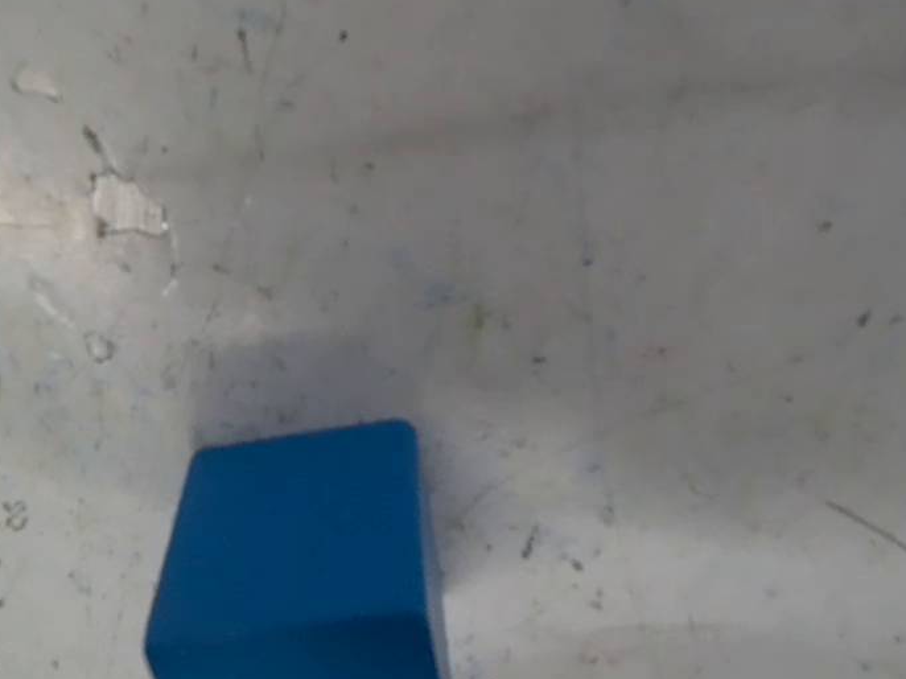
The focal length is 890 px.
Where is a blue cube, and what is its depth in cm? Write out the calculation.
Location: (292, 626)
Endpoints: (146, 644), (440, 613)
Size in pixels = sqrt((440 - 146)^2 + (644 - 613)^2) = 296 px
Actual size ≈ 3.0 cm
Depth = focal length * actual size / size in pixels = 890 * 3.0 / 296 = 9.0 cm
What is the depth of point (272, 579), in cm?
9.4
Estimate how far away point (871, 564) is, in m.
0.119
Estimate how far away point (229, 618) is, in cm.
9.1
